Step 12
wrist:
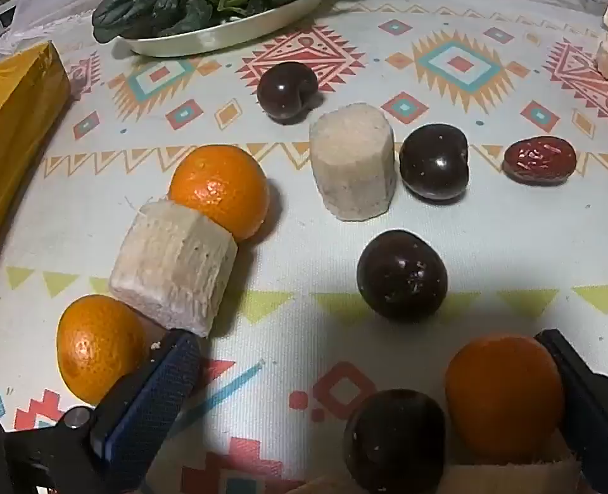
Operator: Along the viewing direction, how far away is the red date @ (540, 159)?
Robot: Measured from the camera, the red date @ (540, 159) is 5.1 in away.
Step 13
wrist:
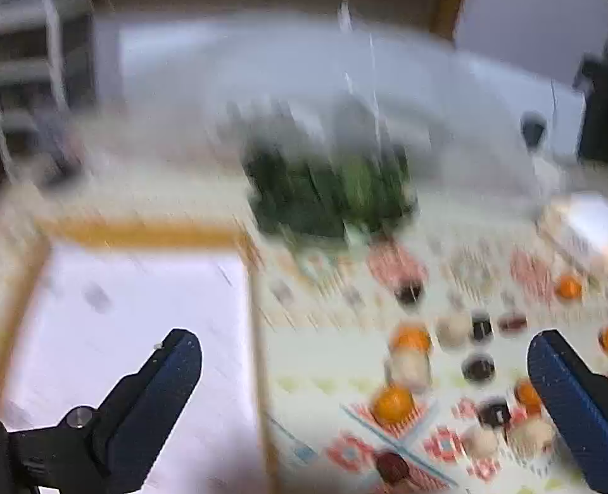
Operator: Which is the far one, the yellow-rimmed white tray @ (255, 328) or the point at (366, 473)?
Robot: Between the yellow-rimmed white tray @ (255, 328) and the point at (366, 473), the greater distance from the camera belongs to the yellow-rimmed white tray @ (255, 328).
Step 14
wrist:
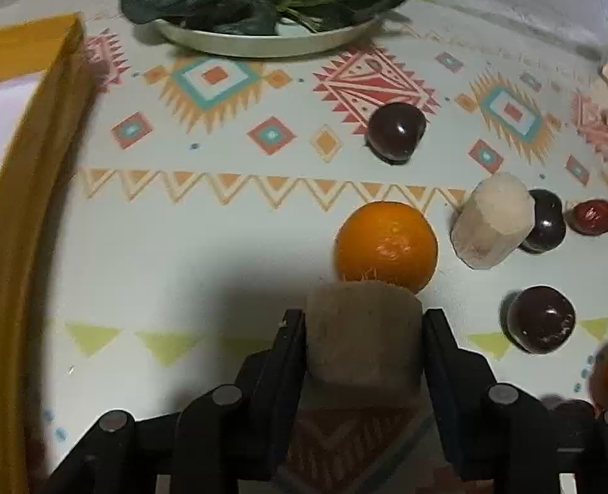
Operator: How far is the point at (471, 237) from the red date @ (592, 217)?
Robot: Between the point at (471, 237) and the red date @ (592, 217), the distance is 3.3 in.
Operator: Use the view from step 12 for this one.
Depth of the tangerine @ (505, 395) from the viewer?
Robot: Looking through the camera, the tangerine @ (505, 395) is about 2.9 in away.
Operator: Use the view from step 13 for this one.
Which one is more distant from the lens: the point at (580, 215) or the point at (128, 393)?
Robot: Depth comparison of the point at (580, 215) and the point at (128, 393): the farther is the point at (580, 215).
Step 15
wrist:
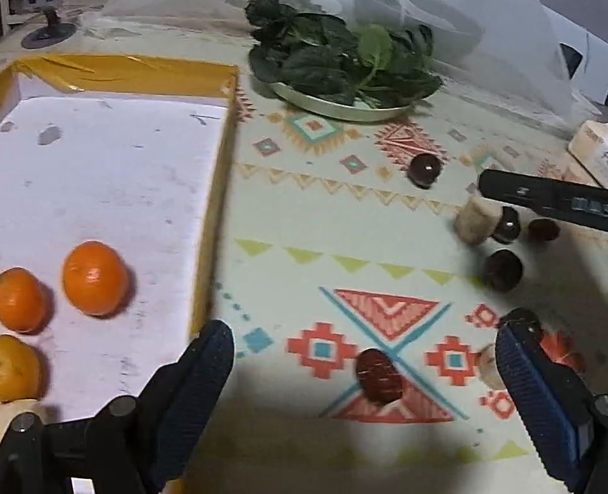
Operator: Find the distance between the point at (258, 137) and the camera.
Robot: The camera sees the point at (258, 137) at a depth of 12.2 in.
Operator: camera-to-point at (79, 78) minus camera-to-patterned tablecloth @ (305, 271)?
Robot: Taking the patterned tablecloth @ (305, 271) as the reference, the point at (79, 78) is farther away by 2.0 in.
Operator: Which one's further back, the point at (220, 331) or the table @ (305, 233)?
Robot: Between the point at (220, 331) and the table @ (305, 233), the one lying at greater depth is the table @ (305, 233).
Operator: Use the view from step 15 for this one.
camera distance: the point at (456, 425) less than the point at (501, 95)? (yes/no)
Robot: Yes
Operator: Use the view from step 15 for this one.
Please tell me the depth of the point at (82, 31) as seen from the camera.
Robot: Measured from the camera, the point at (82, 31) is 15.5 in away.
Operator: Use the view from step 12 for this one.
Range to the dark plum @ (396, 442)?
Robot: From where the picture was taken, the dark plum @ (396, 442) is about 3.2 in away.
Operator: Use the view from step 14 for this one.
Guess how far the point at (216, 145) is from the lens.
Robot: Measured from the camera, the point at (216, 145) is 6.8 in away.
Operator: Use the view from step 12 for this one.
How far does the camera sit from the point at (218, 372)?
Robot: The depth of the point at (218, 372) is 4.7 in.
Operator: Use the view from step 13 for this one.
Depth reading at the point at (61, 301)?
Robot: The point at (61, 301) appears at a camera distance of 13.2 in.
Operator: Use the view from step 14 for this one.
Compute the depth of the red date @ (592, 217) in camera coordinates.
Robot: The distance between the lens and the red date @ (592, 217) is 6.3 in.
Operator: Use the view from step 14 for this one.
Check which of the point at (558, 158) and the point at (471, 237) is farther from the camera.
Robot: When the point at (558, 158) and the point at (471, 237) are compared by camera distance, the farther is the point at (558, 158).
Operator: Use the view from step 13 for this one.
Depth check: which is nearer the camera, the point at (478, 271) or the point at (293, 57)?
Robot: The nearer to the camera, of the point at (478, 271) and the point at (293, 57), is the point at (478, 271).
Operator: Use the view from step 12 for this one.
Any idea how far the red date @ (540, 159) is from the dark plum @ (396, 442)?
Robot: A string stretched from the red date @ (540, 159) to the dark plum @ (396, 442) would measure 4.6 in.
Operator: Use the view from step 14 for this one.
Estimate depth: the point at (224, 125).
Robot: The depth of the point at (224, 125) is 7.1 in.
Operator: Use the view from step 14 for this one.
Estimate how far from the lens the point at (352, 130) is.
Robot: The distance between the lens and the point at (352, 130) is 7.3 in.
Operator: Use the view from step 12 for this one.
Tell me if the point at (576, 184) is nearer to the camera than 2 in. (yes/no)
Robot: No
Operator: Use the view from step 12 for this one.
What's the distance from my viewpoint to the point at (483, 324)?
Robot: The picture puts the point at (483, 324) at a depth of 4.5 in.
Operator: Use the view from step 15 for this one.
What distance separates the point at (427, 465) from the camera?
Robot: Measured from the camera, the point at (427, 465) is 6.7 in away.
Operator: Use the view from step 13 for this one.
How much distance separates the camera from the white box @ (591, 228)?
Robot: The estimated depth of the white box @ (591, 228) from the camera is 17.2 in.
